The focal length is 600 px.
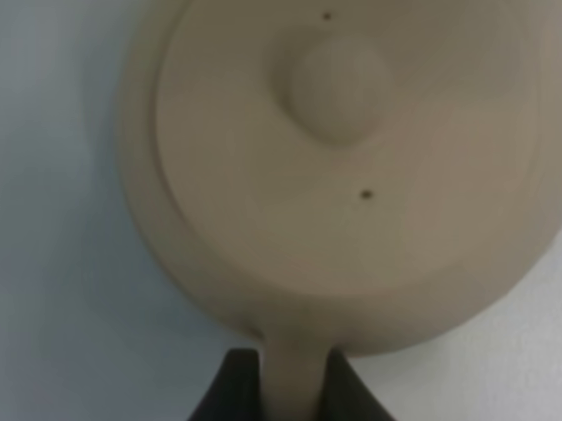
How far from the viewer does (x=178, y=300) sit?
168 mm

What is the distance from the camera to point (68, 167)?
16.8 cm

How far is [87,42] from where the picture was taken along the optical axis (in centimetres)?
16.6

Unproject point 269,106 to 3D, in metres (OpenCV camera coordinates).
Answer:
(-0.003, -0.025, 0.144)

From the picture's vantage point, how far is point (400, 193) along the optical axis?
0.474 ft

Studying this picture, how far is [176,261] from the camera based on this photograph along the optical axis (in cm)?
15.2

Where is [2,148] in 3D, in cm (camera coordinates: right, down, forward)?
(-7.7, -1.7, 16.9)

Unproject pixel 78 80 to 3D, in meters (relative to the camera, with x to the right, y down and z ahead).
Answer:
(-0.055, -0.036, 0.167)

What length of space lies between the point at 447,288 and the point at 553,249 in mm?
35

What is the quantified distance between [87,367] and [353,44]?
11.3cm

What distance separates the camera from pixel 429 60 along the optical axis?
0.145m

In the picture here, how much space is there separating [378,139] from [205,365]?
0.257 feet

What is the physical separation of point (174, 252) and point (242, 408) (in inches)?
2.50

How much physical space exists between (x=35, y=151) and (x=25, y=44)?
2.9 centimetres

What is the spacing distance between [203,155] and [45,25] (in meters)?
0.062

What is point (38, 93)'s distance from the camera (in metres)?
0.167

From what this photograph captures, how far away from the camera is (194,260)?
0.483ft

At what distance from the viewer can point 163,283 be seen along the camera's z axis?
0.168 metres
